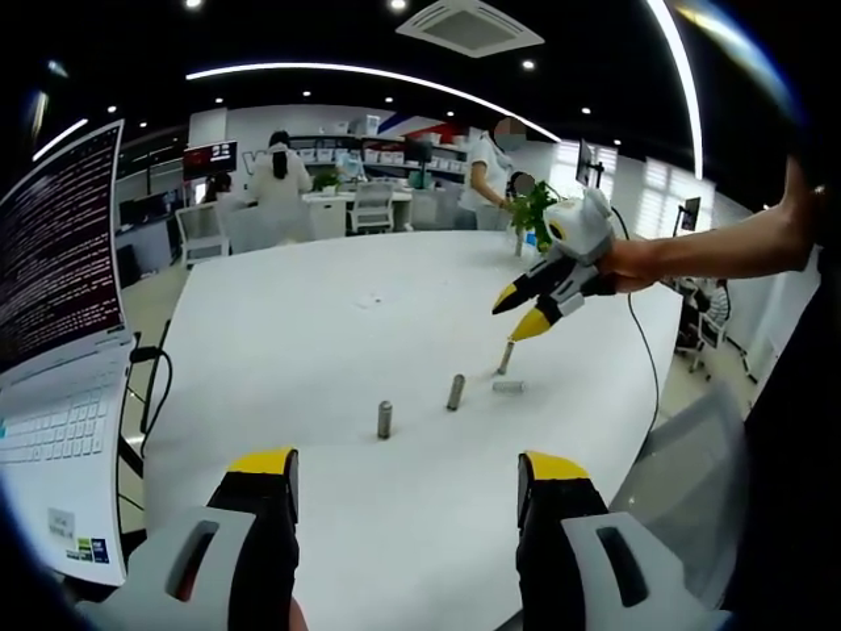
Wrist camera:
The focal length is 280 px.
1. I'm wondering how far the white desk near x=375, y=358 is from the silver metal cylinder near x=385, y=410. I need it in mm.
169 millimeters
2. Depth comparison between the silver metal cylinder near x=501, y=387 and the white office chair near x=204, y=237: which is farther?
the white office chair
